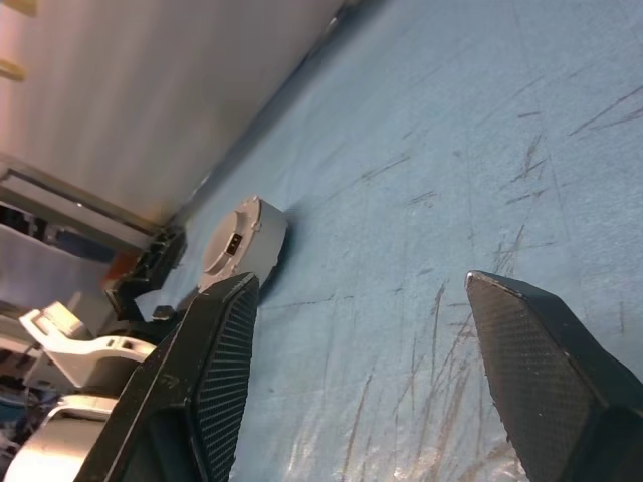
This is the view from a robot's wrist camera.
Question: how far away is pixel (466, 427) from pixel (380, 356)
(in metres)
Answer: 0.053 m

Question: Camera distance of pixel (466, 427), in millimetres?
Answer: 134 mm

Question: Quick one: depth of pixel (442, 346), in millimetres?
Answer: 156 mm

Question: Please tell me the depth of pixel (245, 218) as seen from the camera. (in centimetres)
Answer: 31.7 cm

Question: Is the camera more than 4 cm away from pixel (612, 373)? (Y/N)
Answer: Y

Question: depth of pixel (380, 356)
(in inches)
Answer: 7.1 in

